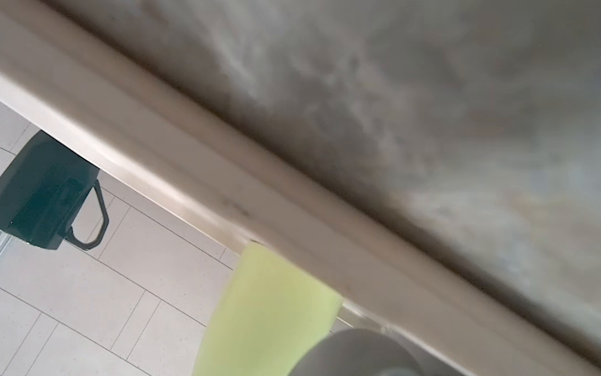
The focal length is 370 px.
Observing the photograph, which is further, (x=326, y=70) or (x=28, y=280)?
(x=28, y=280)

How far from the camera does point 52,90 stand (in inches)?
2.16

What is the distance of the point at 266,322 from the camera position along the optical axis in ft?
0.757

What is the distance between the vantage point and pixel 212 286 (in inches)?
30.02

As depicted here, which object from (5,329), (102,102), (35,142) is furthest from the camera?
(5,329)

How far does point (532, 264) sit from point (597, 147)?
0.028m

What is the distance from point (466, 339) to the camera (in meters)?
0.063

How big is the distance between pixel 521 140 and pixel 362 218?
1.37 inches

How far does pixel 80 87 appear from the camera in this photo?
0.185 ft

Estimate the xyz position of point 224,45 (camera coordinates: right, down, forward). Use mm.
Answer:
(-10, -16, 46)

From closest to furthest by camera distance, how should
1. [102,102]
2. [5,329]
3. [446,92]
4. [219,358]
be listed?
[446,92], [102,102], [219,358], [5,329]

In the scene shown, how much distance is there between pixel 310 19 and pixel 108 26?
43 millimetres

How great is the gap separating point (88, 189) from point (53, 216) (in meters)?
0.047

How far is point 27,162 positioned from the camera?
36.6cm

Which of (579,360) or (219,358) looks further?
(219,358)

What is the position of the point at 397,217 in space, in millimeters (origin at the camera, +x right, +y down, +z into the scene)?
(17, 5, 66)

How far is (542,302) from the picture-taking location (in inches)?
2.49

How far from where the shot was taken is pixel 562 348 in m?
0.071

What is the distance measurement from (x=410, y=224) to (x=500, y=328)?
0.078ft

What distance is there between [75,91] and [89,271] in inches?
31.25

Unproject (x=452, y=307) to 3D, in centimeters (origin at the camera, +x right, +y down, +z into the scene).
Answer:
(2.6, 2.0, 6.4)

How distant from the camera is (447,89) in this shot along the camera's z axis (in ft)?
0.108

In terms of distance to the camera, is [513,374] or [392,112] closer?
[392,112]
